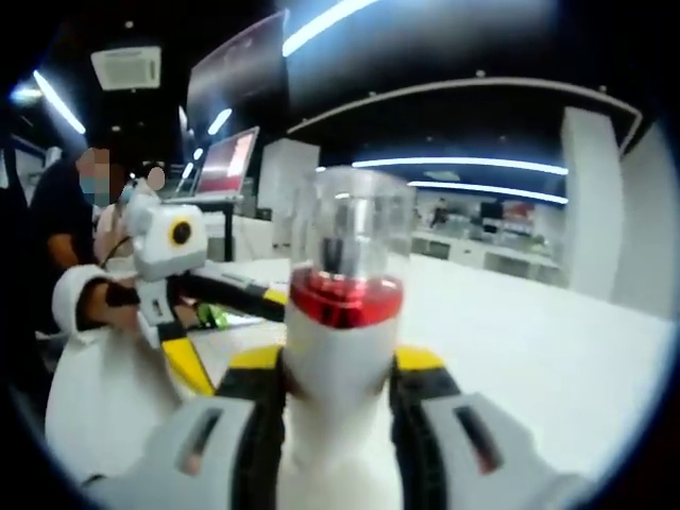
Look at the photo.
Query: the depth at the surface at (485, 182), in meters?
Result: 4.15 meters
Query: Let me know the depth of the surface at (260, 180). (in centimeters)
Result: 489 centimeters
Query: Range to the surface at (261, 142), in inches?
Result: 188 inches
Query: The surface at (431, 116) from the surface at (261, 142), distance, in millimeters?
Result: 3893 millimeters
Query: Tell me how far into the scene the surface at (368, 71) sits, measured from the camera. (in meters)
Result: 2.15 meters
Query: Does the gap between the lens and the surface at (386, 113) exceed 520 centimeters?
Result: nope
